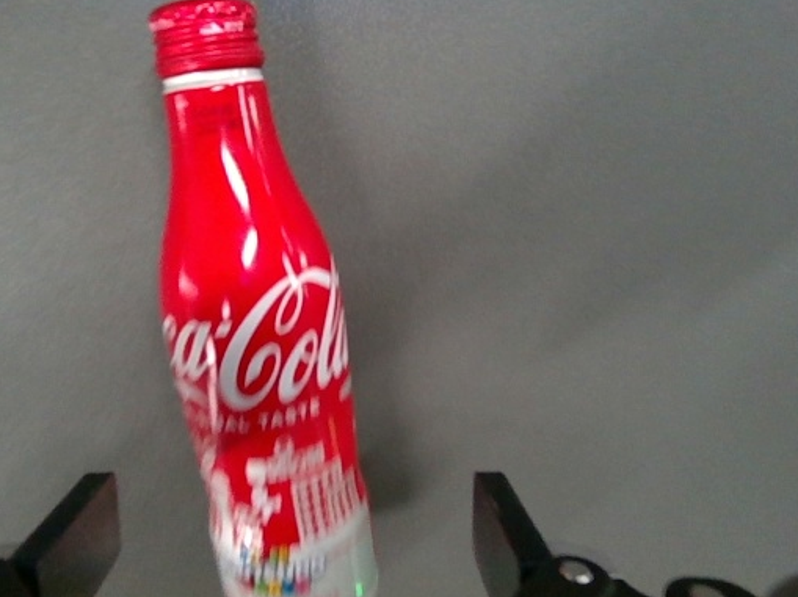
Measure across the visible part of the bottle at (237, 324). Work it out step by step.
Actual span ≈ 4.8 cm
Endpoints: (163, 334), (344, 312)
Apparent span = √((344 − 163)² + (334 − 312)²) = 182 px
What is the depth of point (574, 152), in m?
0.20
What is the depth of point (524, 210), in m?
0.20
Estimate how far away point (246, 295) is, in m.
0.14
